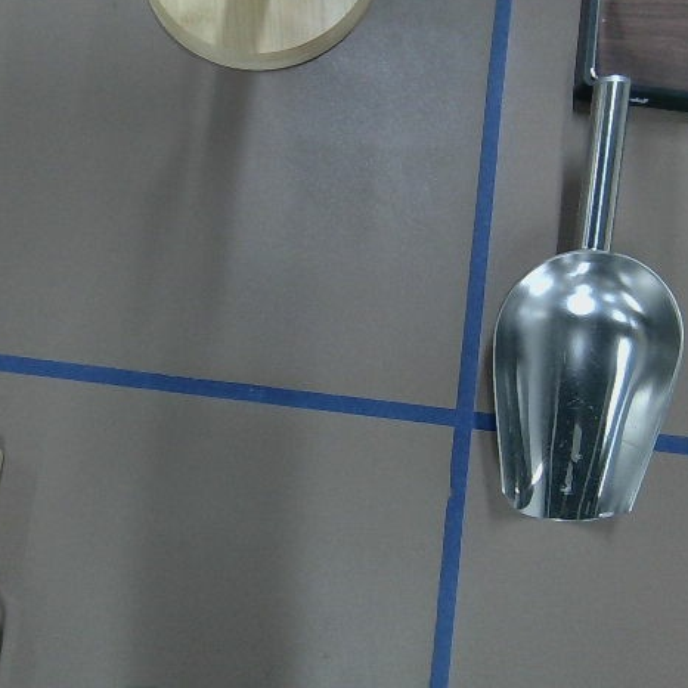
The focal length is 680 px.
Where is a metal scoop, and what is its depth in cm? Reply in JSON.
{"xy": [588, 334], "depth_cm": 35.4}
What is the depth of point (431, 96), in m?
0.42
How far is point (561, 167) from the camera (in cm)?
41.3
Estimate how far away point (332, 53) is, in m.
0.43
